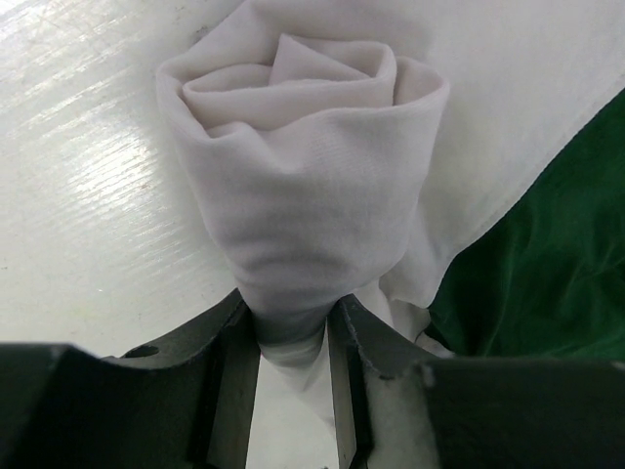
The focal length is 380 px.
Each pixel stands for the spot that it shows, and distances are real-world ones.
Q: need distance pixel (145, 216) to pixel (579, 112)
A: 149 mm.
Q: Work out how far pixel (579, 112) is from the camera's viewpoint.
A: 126 mm.
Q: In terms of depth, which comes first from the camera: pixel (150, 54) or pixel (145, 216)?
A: Pixel (150, 54).
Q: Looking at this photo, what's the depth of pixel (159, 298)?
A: 153 mm.
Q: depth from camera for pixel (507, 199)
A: 140 mm.
